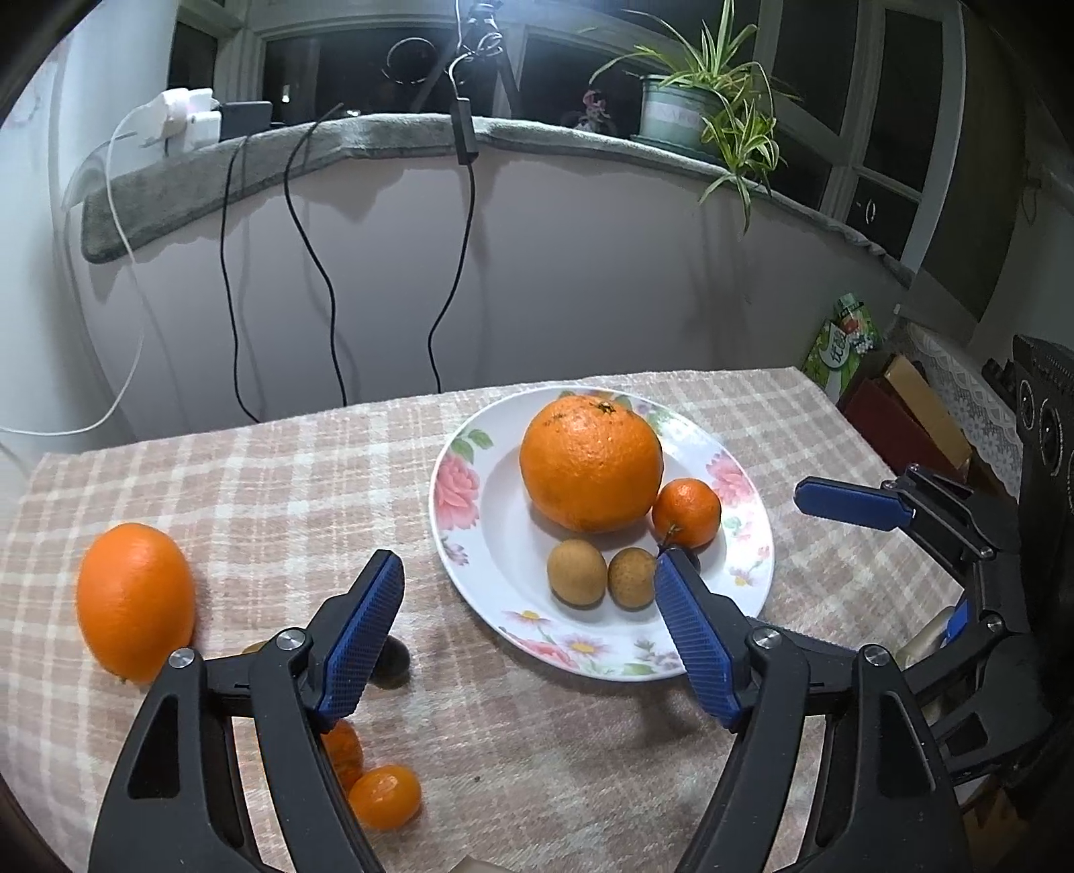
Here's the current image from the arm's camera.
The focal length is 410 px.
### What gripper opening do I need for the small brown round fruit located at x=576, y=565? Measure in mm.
Approximately 27 mm

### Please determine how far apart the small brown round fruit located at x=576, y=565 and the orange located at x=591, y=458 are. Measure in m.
Approximately 0.047 m

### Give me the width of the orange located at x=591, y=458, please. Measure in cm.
Approximately 7.1 cm

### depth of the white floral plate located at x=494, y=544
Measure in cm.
Approximately 19.3 cm

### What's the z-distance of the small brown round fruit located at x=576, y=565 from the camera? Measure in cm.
Approximately 17.4 cm

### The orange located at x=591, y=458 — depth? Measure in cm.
Approximately 18.2 cm

